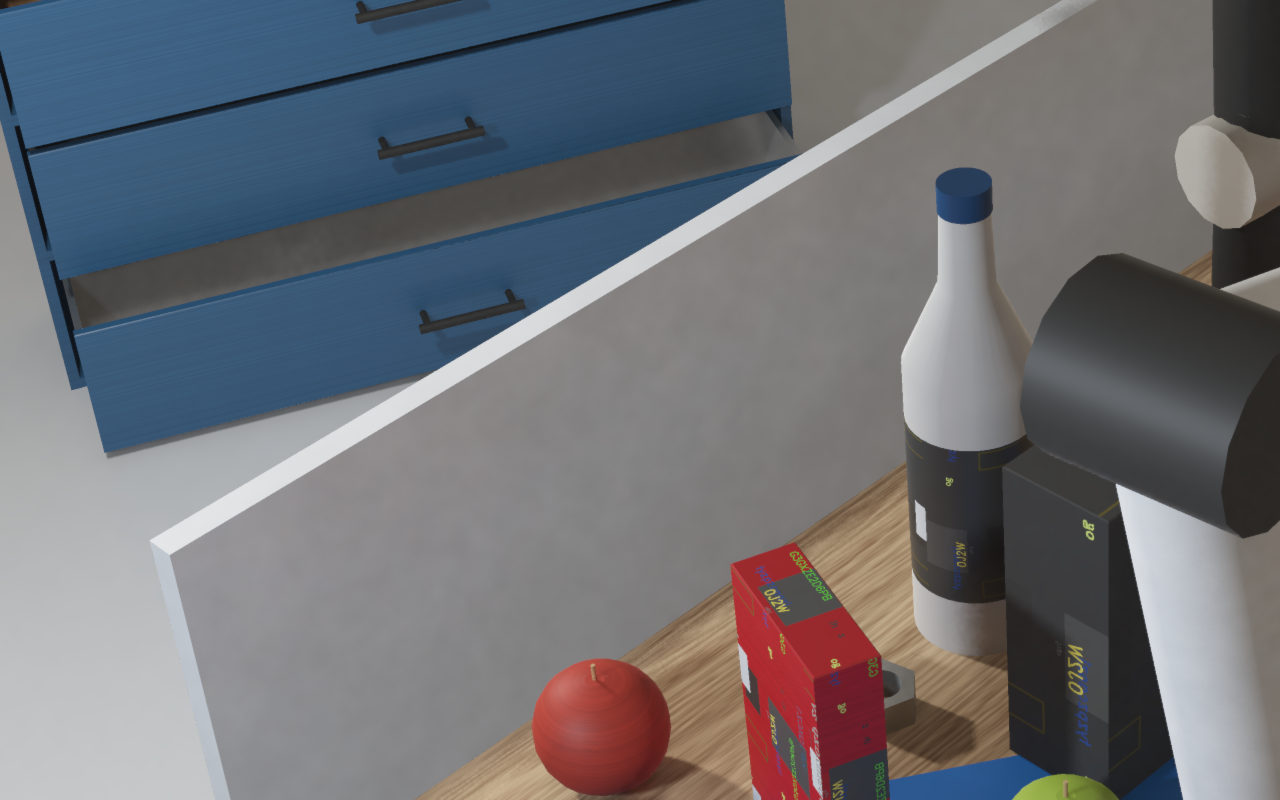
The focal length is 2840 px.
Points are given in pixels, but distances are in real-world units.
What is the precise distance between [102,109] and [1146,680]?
1680 mm

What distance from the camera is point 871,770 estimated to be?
1442 millimetres

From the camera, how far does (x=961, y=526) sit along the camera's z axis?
5.249 feet

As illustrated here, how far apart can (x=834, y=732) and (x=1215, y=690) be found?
1.201ft

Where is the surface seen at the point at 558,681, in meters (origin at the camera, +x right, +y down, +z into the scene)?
(-0.045, 0.156, 1.572)

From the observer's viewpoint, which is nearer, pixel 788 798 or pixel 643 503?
pixel 788 798

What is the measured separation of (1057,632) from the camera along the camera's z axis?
1502mm

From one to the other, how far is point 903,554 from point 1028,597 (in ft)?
0.767

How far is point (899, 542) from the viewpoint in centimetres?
174.6

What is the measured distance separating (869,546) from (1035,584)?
0.846 ft

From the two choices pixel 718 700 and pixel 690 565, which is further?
pixel 690 565

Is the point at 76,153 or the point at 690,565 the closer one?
the point at 690,565

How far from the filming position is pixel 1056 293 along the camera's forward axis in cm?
214.7

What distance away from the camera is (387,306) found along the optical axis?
305.0cm

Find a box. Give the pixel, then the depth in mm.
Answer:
(1077, 629), 1487 mm

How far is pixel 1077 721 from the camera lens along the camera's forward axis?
5.006 feet

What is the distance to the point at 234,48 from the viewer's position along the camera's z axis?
2.916 meters

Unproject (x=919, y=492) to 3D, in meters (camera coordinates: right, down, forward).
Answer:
(0.158, 0.052, 1.607)
